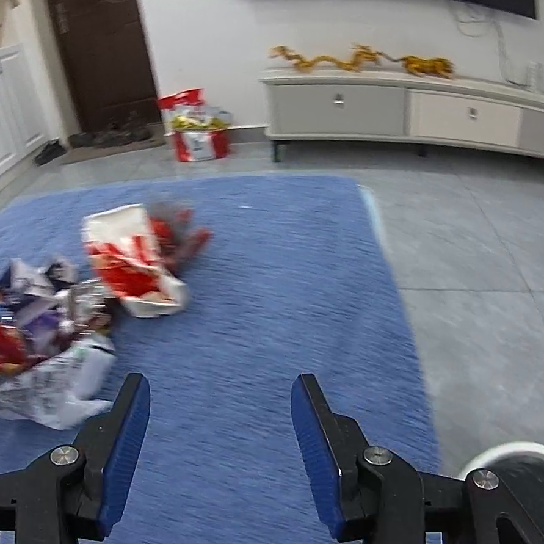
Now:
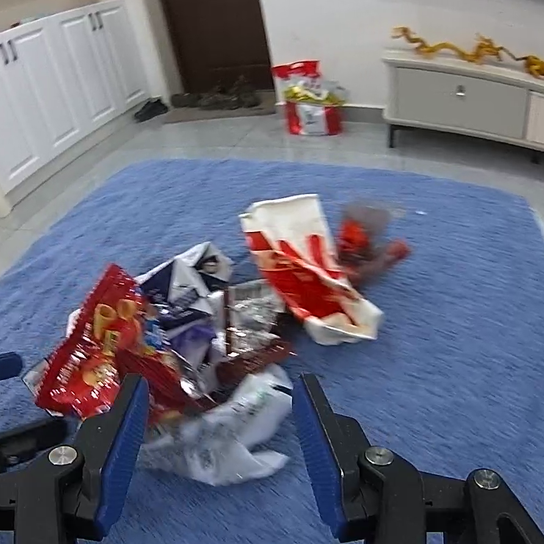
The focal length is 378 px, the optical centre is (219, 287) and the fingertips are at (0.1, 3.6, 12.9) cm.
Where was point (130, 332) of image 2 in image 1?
out of view
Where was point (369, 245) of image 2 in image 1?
[175, 234]
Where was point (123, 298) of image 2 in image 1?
out of view
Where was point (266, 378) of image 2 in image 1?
[86, 341]
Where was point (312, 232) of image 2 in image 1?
[136, 234]
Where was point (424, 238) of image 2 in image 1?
[244, 227]
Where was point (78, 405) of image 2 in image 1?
out of view
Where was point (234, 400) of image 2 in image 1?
[59, 356]
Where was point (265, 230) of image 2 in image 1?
[96, 237]
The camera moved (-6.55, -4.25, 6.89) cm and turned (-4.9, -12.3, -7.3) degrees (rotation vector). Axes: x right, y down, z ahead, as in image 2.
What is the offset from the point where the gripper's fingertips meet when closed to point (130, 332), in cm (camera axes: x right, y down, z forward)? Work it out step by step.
In image 1: out of view, so can't triangulate
Depth by eye ≈ 18.0 cm
Right of the camera = (x − centre x) × depth / focal length = (130 − 219) × 18.0 / 378 = -4.2 cm
Down from the camera = (y − centre y) × depth / focal length = (332 − 287) × 18.0 / 378 = 2.1 cm
Offset = (right, down, depth) − fingertips = (-4.2, 2.1, 18.0) − (0.1, 3.6, 12.9) = (-4.3, -1.5, 5.1) cm
Is that point where the fingertips would close? no
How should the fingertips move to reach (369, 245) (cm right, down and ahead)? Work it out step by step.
In image 1: (175, 234)
Lens distortion: too large to triangulate
Depth by eye ≈ 24.6 cm
Right of the camera ≈ 10.4 cm
Down from the camera ≈ -2.9 cm
Offset = (right, down, depth) − fingertips = (10.4, -2.9, 24.6) − (0.1, 3.6, 12.9) = (10.3, -6.5, 11.7) cm
Is that point where the fingertips would close? no
